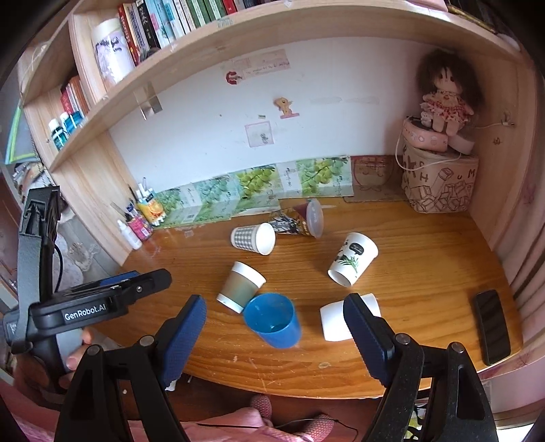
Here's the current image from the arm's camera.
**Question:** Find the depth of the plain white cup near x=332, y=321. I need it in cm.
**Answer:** 28.8 centimetres

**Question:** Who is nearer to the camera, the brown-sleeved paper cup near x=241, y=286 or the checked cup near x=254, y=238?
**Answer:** the brown-sleeved paper cup

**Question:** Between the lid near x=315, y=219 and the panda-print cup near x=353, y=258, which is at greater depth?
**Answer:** the lid

